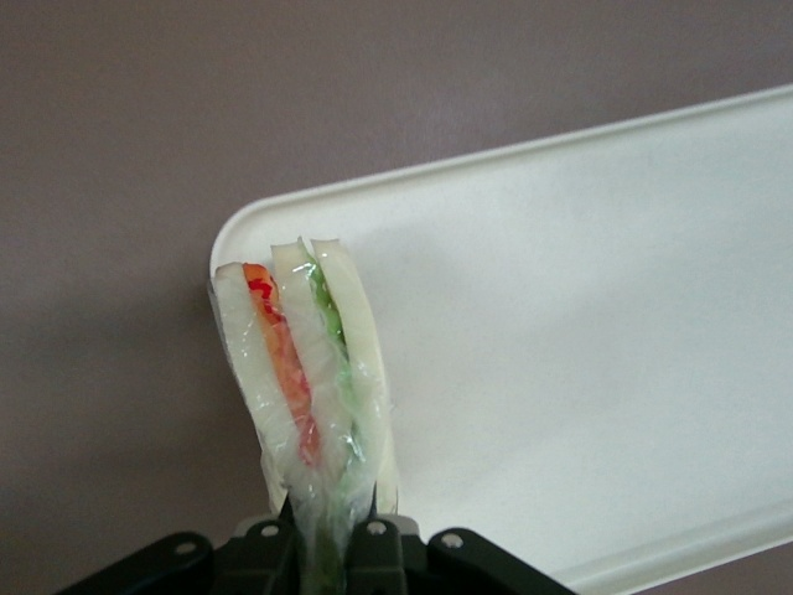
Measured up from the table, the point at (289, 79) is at 0.0 centimeters.
